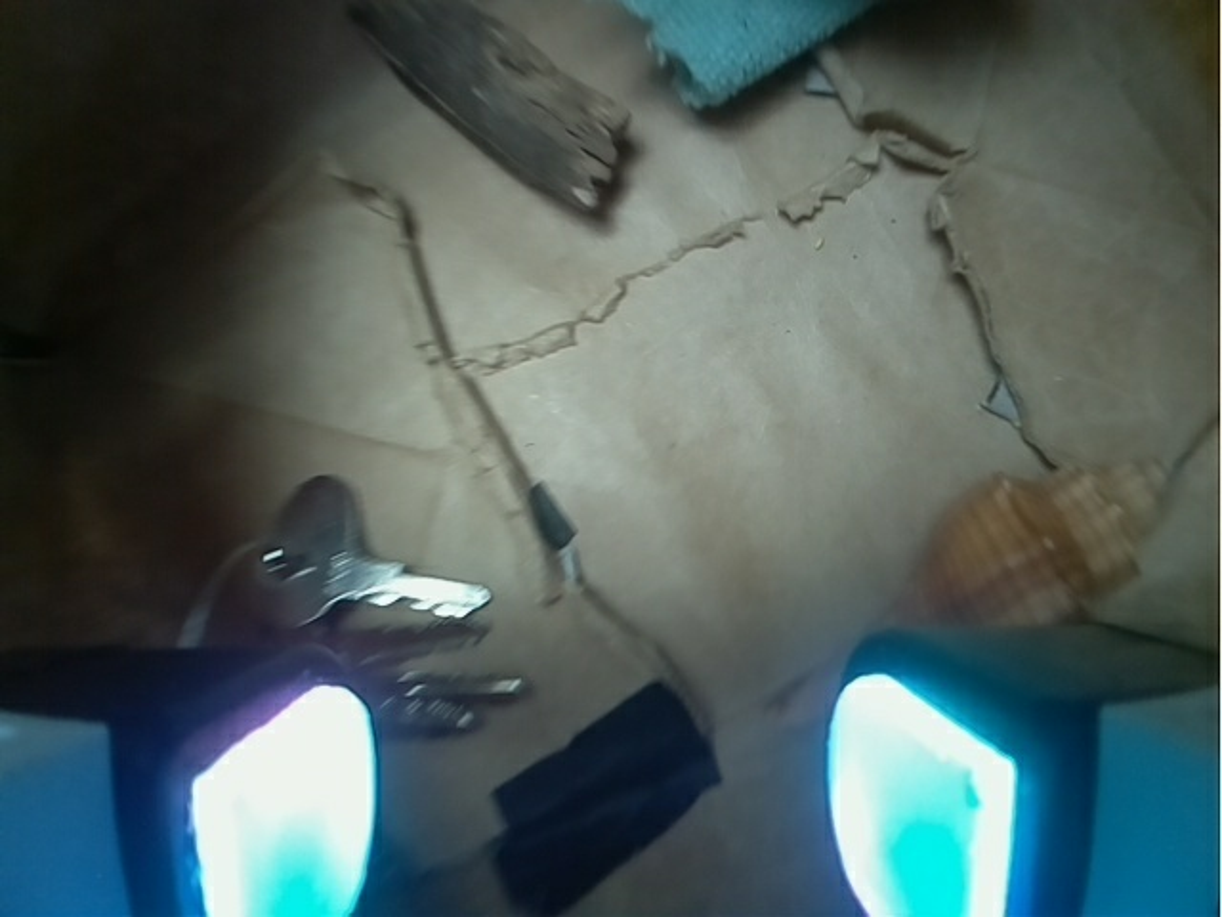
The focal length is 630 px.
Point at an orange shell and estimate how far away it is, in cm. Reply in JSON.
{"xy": [1047, 547], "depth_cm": 10.4}
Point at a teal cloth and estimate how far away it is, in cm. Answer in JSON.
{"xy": [736, 33], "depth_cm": 11.4}
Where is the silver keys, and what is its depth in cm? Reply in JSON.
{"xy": [380, 583], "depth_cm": 14.1}
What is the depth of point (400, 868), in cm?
14.0
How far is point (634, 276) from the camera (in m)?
0.138
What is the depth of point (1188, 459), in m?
0.117
